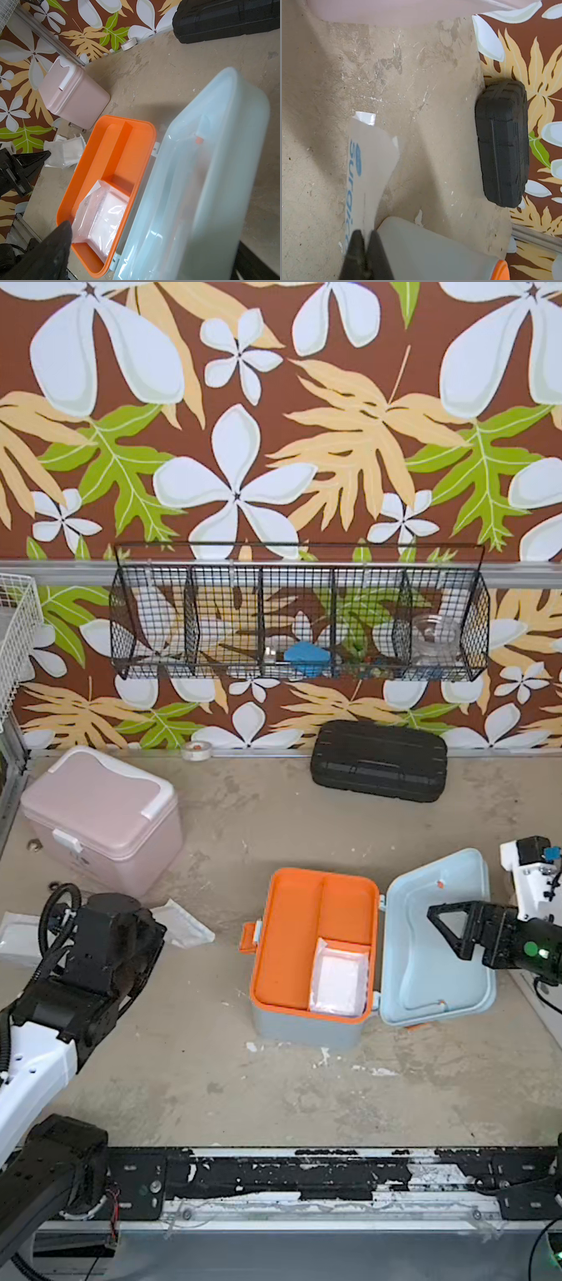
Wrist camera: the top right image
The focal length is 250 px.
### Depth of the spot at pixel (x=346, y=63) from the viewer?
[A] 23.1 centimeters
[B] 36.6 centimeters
A

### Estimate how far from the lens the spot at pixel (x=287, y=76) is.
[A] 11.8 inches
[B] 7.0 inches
B

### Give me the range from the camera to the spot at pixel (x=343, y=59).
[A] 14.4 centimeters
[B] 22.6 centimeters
B

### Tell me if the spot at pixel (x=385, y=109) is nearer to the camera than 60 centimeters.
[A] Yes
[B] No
A

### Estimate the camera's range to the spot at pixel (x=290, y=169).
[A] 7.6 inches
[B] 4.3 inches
A

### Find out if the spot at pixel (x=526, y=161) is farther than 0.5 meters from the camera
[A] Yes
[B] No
A

